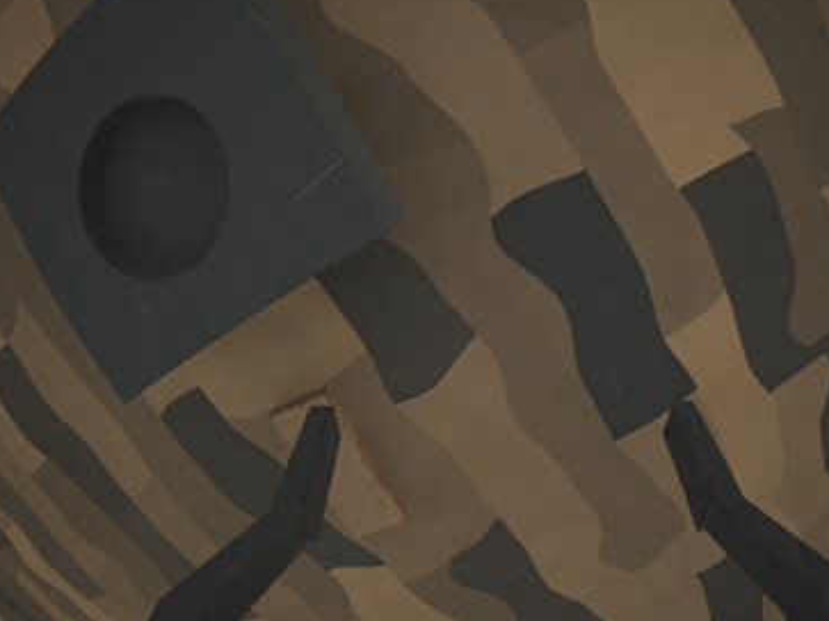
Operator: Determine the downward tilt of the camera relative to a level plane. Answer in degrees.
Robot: 71
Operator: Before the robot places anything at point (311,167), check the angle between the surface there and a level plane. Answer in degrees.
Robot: 0
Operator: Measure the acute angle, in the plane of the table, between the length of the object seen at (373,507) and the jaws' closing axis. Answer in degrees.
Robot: 66
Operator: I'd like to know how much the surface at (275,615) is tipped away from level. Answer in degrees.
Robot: 0
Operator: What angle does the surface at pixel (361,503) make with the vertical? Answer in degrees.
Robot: 90
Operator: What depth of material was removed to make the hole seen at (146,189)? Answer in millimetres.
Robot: 9
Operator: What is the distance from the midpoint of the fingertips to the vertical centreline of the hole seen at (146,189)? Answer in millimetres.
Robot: 94
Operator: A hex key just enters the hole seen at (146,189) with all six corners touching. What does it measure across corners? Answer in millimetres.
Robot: 39
